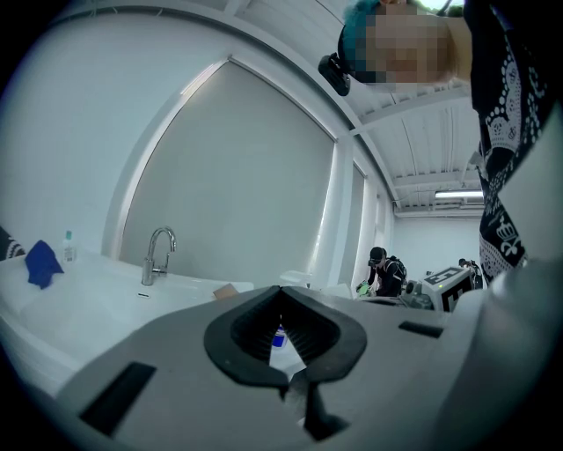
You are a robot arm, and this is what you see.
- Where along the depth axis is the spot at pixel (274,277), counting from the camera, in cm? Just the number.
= 108.0
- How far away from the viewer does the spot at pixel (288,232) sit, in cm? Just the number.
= 116.1
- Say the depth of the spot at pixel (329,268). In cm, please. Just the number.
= 127.2
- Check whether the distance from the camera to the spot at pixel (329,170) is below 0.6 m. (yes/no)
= no
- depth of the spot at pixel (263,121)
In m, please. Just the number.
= 0.986
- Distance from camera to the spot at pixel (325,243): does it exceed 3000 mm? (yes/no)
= no
